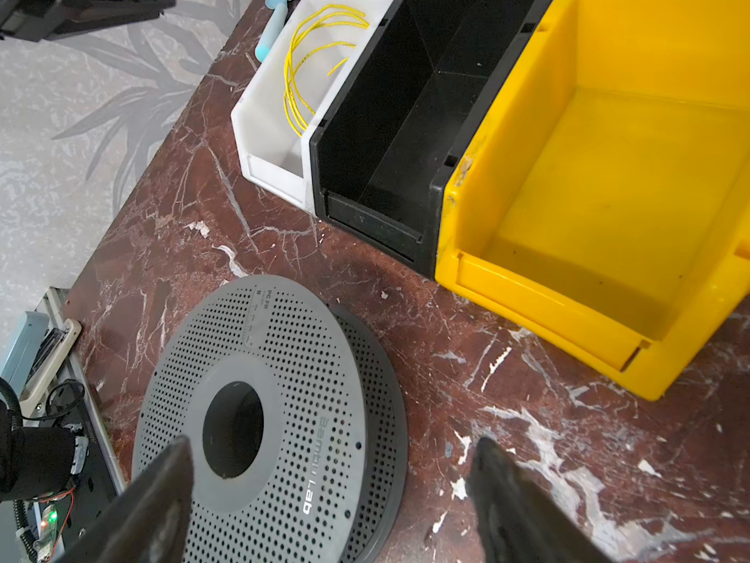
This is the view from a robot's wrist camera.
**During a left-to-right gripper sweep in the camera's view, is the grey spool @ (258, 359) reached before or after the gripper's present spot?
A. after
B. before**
B. before

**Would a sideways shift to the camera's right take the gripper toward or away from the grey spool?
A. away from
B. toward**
A. away from

